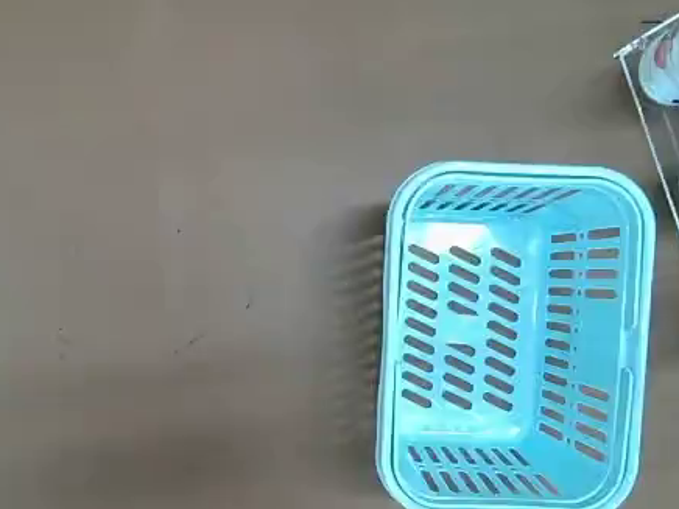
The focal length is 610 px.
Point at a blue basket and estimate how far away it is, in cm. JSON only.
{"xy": [516, 340], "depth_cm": 60.3}
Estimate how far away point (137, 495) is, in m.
0.62
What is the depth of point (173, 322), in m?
0.61
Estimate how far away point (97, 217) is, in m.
0.60
